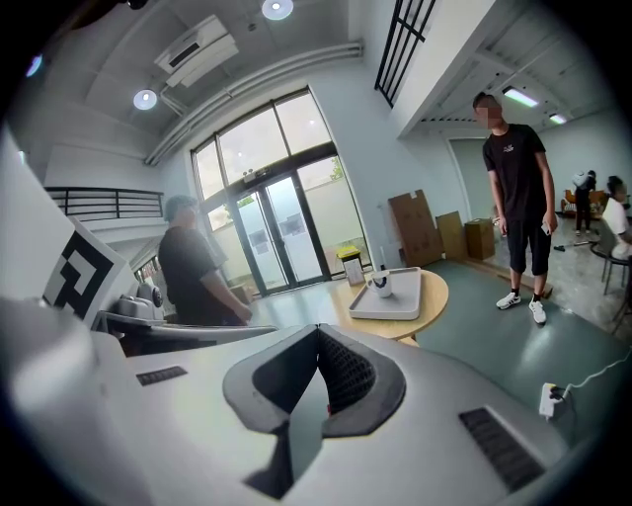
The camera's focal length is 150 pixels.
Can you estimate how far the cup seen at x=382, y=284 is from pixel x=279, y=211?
Approx. 9.2 ft
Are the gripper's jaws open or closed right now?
The jaws look closed, with their tips meeting.
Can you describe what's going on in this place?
This is a bright, high-ceilinged indoor space with large glass doors, seen through a wide fisheye lens with a gripper in the foreground. One person in dark clothing is on the left, another stands on the right, and more people are in the background at the far right. A round wooden table in the middle holds a tray with something on it.
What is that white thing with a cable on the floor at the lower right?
It looks like a power strip with something plugged into it.
